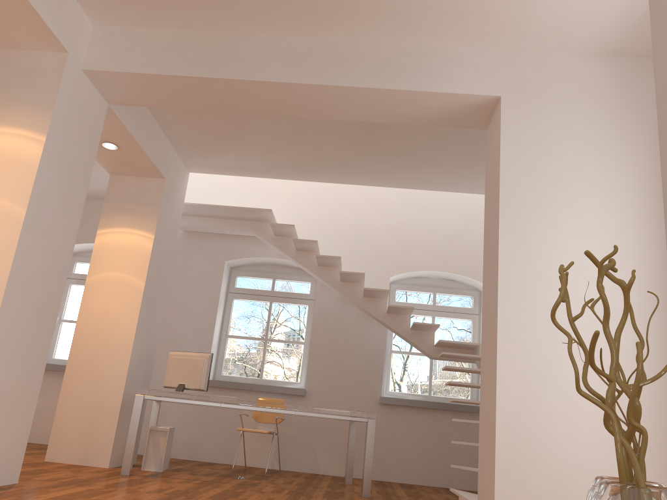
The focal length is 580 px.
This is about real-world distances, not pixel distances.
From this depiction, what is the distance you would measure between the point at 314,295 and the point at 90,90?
4.42 m

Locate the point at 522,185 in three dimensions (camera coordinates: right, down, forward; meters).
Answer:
(1.30, -0.45, 3.98)

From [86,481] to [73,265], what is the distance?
4.71m

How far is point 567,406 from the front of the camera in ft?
11.6

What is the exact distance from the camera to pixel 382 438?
23.9ft

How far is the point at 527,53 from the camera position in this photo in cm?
428

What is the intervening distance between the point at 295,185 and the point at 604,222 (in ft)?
16.8

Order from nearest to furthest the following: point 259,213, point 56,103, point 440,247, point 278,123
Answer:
point 56,103
point 278,123
point 259,213
point 440,247

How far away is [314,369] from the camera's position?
24.8ft

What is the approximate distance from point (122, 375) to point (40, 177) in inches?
97.3

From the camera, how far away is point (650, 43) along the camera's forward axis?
4089 mm

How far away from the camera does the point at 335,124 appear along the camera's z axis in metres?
5.61

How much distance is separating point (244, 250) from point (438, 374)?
3884 mm

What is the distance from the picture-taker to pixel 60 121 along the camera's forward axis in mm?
4173

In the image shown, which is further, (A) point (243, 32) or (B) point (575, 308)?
(A) point (243, 32)

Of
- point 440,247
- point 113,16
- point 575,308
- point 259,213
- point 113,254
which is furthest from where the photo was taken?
point 440,247

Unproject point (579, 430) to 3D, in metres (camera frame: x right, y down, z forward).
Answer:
(1.49, 1.09, 3.50)

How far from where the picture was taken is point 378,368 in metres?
7.53

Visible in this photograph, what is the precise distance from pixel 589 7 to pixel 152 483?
15.8 ft

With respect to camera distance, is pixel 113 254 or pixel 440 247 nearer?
pixel 113 254

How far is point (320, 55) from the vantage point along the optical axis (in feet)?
14.3

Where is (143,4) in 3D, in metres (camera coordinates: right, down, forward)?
(-1.39, -1.79, 4.22)

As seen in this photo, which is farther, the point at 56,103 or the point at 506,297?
the point at 56,103
